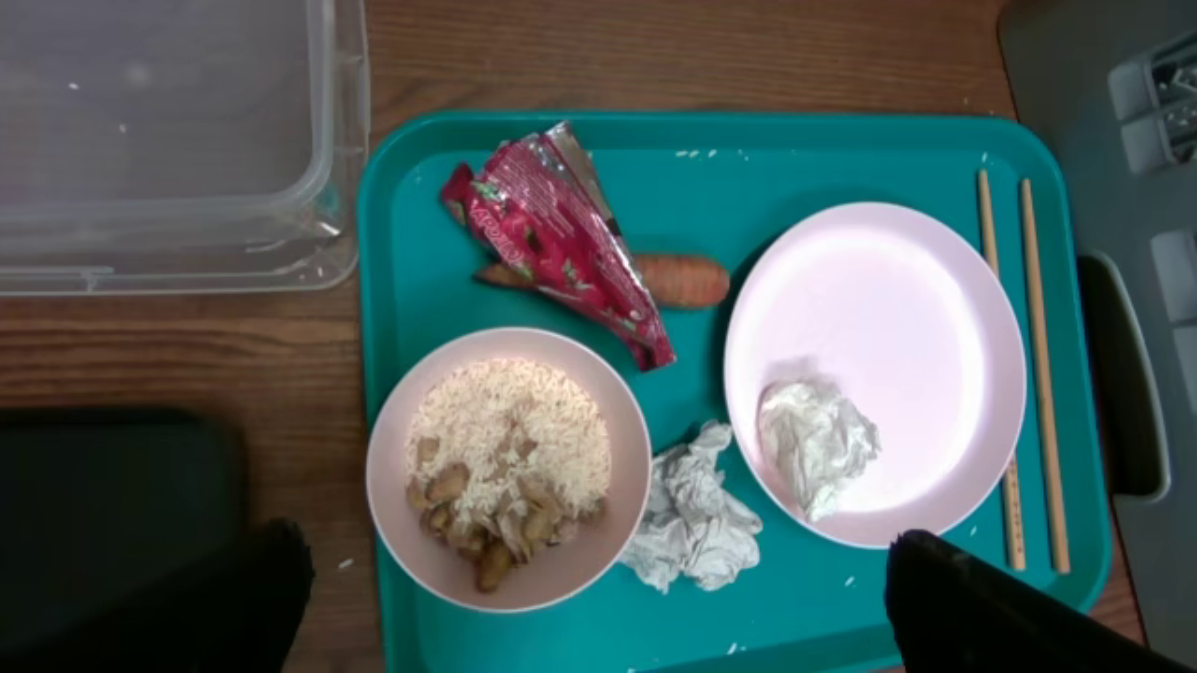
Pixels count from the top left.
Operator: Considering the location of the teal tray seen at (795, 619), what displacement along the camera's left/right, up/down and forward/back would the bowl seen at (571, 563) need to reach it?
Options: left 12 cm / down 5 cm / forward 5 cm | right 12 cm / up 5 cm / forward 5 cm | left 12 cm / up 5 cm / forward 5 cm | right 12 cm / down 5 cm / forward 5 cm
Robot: right 12 cm / down 5 cm / forward 5 cm
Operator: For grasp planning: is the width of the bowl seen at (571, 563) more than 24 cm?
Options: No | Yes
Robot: No
